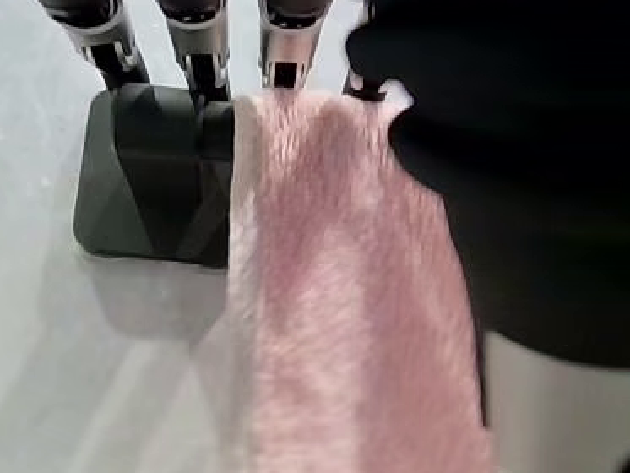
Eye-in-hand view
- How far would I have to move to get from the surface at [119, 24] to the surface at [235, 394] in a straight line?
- 129 millimeters.
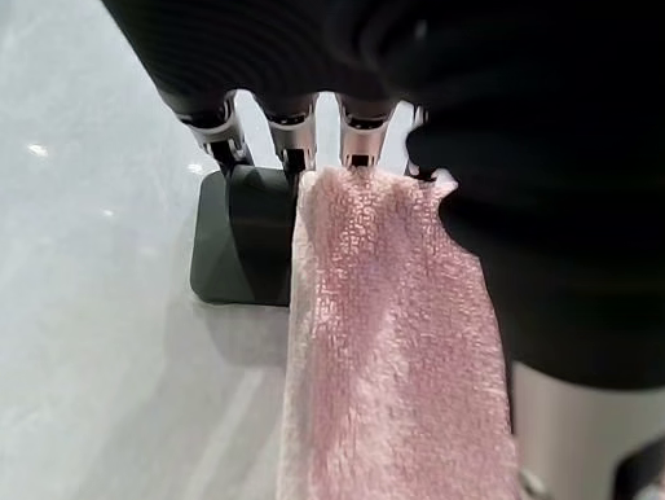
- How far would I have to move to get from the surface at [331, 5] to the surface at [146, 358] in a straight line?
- 190 millimeters.
